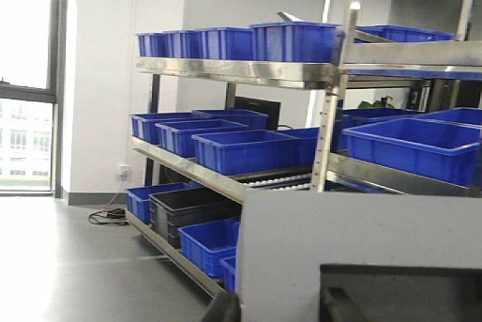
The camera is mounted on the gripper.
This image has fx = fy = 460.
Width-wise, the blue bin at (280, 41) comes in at fourteen centimetres.
